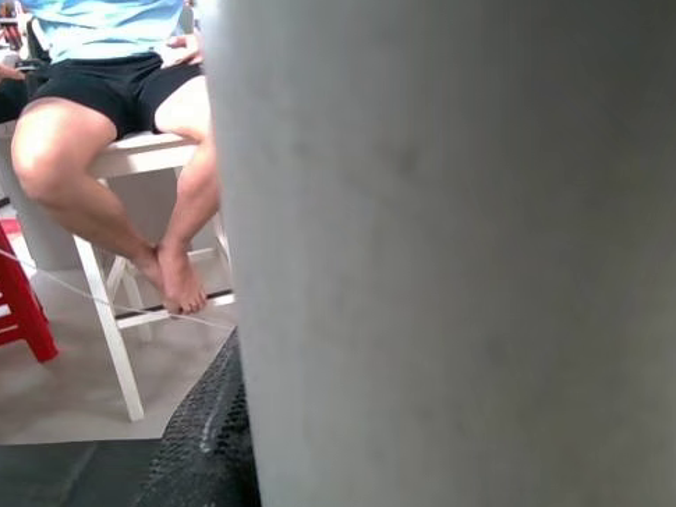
real distance point (664,233) to the leg located at (63,159):
1146 millimetres.
point (664,233) or point (80,215) in front:
Point (664,233).
farther from lens, point (608,64) or the leg located at (63,159):
The leg located at (63,159).
distance camera to point (646,302):
48 millimetres.
